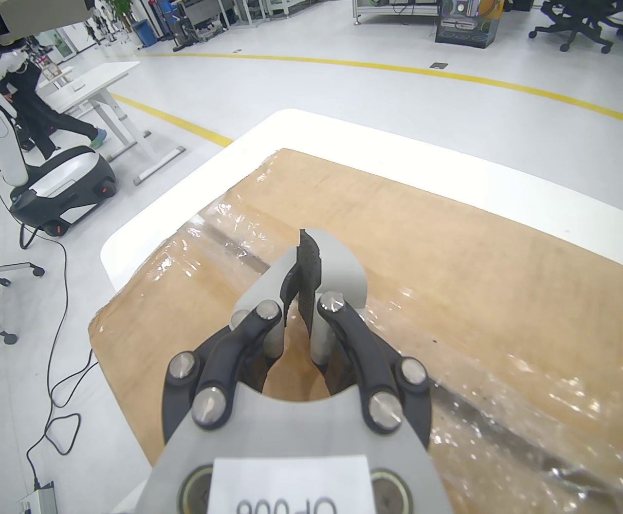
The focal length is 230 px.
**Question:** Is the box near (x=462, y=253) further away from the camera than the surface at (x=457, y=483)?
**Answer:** yes

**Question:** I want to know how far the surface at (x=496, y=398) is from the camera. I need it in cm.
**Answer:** 9.5 centimetres

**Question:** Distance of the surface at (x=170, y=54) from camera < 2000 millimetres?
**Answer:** no

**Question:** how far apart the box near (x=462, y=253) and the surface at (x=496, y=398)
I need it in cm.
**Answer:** 7.8 centimetres

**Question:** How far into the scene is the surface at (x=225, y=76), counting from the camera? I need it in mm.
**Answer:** 2620 millimetres

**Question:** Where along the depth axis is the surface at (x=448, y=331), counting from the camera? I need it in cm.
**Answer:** 11.6 centimetres

